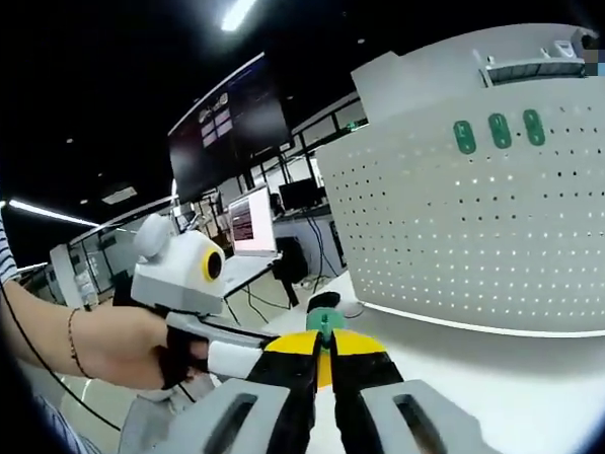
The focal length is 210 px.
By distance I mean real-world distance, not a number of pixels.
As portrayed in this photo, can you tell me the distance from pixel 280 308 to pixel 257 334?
2052mm

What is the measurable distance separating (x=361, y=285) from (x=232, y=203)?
2.183 feet

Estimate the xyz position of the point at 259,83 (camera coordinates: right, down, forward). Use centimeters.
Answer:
(-13.8, -43.1, 53.4)

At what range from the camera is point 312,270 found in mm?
2663

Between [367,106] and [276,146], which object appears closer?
[276,146]

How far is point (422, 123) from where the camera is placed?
23.8 centimetres

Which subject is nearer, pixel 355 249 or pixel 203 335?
pixel 203 335

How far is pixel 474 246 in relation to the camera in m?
0.231

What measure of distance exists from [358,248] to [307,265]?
2282 mm

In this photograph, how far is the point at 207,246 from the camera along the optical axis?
0.155m

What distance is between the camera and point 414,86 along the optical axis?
79.13 inches

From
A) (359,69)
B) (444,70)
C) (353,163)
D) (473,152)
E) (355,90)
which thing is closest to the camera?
(473,152)

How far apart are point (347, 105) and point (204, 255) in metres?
4.195

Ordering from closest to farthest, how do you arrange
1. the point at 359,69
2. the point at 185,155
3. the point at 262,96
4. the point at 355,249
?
the point at 355,249 → the point at 262,96 → the point at 185,155 → the point at 359,69

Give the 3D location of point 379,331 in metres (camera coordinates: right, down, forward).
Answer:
(0.148, 0.208, 0.367)

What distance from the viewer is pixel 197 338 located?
0.108 metres

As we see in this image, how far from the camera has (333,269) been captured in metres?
2.541

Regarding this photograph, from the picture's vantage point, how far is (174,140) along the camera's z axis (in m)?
0.773

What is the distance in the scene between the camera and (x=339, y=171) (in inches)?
15.67

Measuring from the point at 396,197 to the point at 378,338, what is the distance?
26.5 centimetres

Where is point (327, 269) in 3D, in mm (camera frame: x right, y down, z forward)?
(304, 510, 2553)

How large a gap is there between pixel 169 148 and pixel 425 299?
108.7cm

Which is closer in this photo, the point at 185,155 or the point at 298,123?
the point at 185,155
